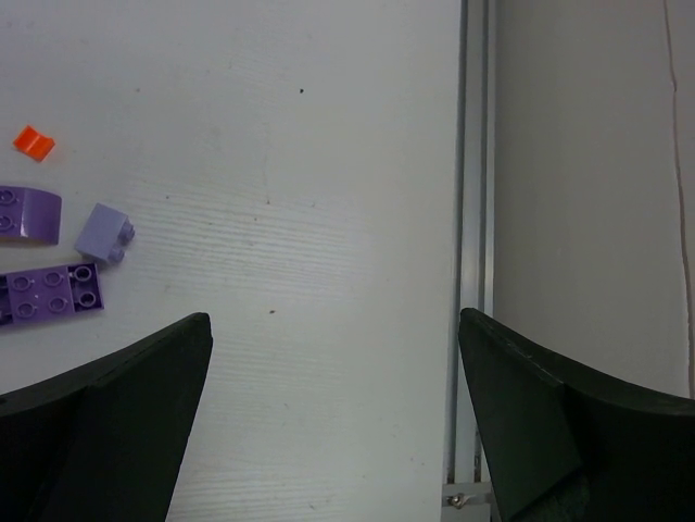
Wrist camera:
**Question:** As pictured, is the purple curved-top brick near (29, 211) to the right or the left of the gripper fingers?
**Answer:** left

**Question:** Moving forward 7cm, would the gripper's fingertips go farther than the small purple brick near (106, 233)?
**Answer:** no

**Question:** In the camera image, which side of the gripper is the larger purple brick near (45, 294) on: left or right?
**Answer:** left

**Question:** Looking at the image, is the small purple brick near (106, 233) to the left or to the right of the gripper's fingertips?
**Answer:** left

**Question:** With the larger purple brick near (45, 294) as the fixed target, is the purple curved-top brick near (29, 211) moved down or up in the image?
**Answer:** down

